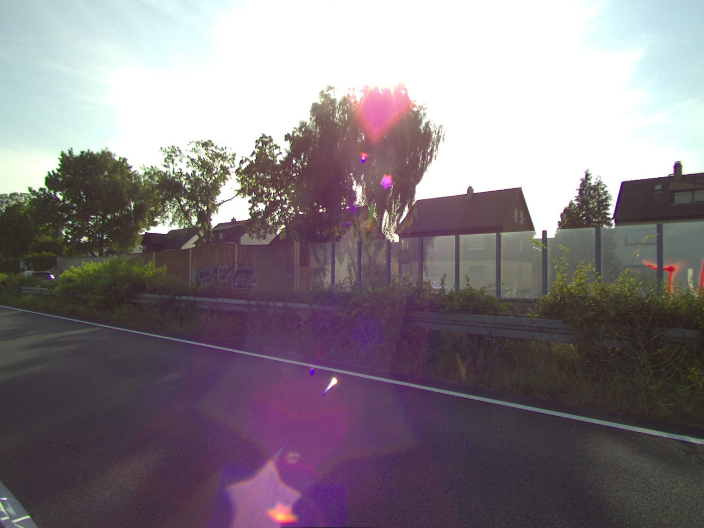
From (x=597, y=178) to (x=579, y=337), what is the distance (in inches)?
1343

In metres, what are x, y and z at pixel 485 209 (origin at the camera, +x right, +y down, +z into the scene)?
(13.04, -5.17, 43.52)

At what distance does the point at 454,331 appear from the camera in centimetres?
710

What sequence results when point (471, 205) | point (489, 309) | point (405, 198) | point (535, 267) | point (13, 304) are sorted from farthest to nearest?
1. point (535, 267)
2. point (471, 205)
3. point (405, 198)
4. point (13, 304)
5. point (489, 309)

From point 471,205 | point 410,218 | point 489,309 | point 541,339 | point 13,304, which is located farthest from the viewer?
point 471,205

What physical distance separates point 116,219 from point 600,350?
59.8 m

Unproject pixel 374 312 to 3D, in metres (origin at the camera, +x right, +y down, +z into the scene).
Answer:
(0.40, 0.85, 7.93)

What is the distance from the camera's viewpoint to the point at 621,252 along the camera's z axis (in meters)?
35.1

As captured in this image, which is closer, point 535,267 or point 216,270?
point 216,270

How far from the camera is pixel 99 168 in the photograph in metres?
53.8

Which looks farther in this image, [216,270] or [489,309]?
[216,270]

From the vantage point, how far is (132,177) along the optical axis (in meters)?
54.9

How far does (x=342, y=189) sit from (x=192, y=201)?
55.0 ft

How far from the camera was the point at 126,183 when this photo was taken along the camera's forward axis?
5558 cm

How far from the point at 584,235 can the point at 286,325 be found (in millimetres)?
30115

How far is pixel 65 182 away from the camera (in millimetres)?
53395

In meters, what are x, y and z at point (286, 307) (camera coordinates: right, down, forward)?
(-1.42, 0.91, 9.50)

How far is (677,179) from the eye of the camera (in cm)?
3626

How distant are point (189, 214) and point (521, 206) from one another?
32.0m

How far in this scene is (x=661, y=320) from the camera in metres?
5.44

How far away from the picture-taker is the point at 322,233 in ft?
108

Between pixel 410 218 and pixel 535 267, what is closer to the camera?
pixel 410 218

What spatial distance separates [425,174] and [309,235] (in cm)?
903
